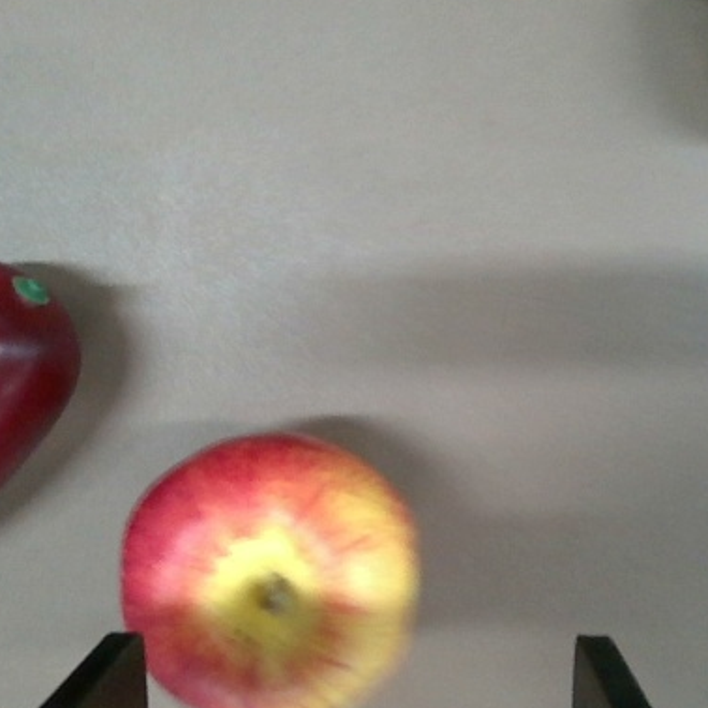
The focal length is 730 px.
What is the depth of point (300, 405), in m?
0.22
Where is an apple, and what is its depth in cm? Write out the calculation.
Pixel: (272, 560)
Edge pixels: (122, 582), (416, 582)
Size in the image = 416 - 122 = 294 px
Actual size ≈ 7.1 cm
Distance = focal length × actual size / size in the image = 730 × 7.1 / 294 = 17.6 cm
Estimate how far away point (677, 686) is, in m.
0.24
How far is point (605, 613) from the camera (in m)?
0.23
